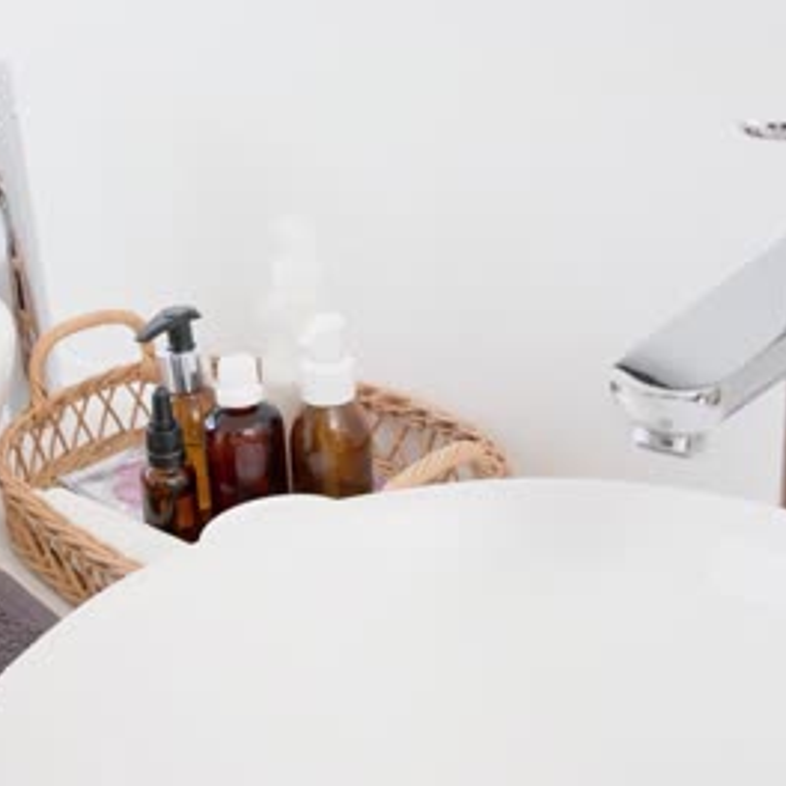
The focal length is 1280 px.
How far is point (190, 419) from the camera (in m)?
0.821
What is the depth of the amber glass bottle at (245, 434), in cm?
78.8
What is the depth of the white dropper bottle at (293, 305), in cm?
85.6
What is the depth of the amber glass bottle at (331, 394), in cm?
78.8
